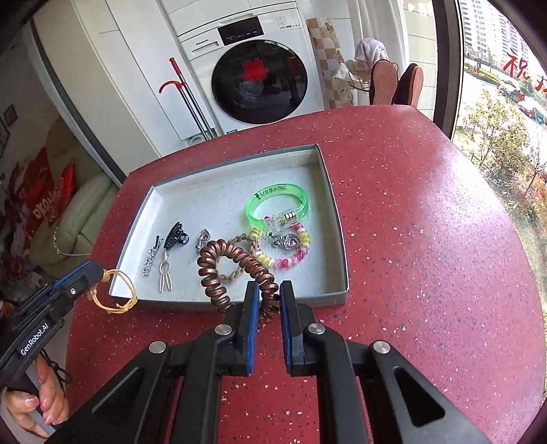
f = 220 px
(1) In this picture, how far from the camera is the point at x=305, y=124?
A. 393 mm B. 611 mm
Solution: A.
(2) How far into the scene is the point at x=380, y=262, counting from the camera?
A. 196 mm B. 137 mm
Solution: A.
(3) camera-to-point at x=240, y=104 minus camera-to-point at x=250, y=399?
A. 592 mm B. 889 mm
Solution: B.
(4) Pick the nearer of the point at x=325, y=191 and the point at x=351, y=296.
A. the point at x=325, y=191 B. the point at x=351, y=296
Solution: B.
